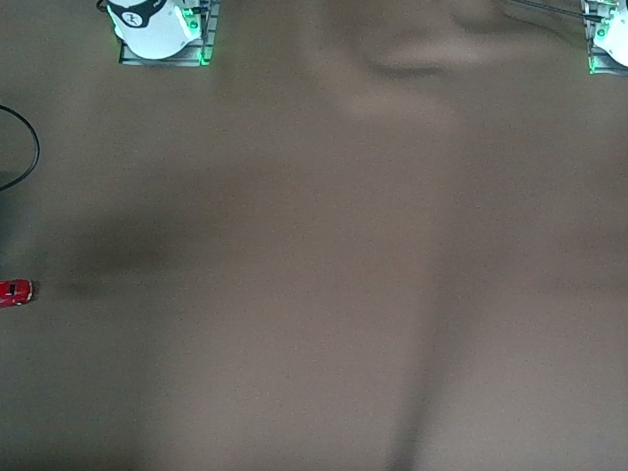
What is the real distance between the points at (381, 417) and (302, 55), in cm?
77.9
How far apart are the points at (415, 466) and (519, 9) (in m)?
0.99
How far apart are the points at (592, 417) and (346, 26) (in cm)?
93.8
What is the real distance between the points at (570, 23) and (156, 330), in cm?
107.6
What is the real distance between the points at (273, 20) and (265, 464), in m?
0.93
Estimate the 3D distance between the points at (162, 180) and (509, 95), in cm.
73.6
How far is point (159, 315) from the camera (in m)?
1.07
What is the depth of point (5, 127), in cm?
120.4
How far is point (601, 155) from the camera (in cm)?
117.5
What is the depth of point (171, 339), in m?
1.06
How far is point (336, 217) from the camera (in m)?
1.14
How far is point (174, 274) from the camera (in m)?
1.10
